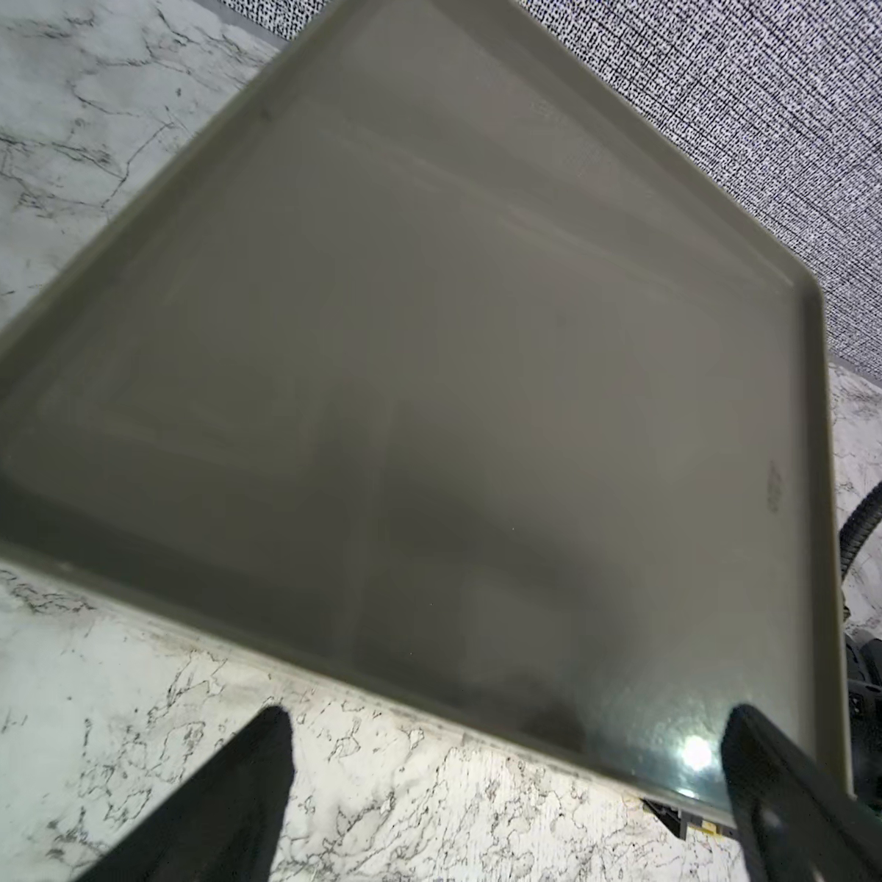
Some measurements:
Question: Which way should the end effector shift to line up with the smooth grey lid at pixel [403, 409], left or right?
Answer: Left.

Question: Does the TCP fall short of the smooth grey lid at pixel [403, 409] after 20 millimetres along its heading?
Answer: Yep.

